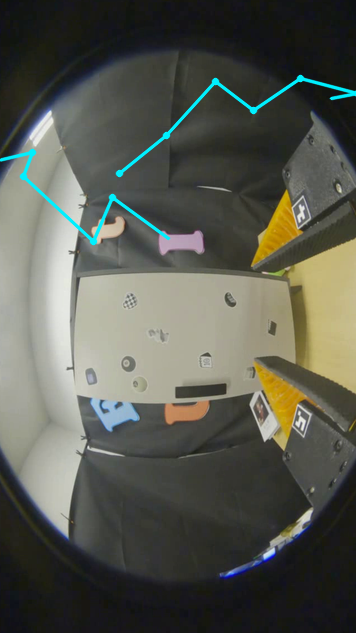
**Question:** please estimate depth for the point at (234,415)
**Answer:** Maybe 38.9 inches.

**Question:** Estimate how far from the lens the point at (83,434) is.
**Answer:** Looks like 43.6 inches.

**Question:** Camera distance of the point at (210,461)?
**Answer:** Somewhere near 34.5 inches.

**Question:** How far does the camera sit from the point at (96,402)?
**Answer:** 39.5 inches or so.

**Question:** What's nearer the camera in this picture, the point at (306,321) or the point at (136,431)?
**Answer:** The point at (306,321) is nearer.

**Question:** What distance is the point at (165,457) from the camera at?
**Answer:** Maybe 38.1 inches.

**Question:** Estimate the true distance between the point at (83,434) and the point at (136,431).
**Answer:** I get 28.2 inches.

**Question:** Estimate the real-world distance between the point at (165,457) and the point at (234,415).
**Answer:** Just about 24.9 inches.

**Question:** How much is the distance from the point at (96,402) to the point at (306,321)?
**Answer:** That's roughly 57.5 inches.

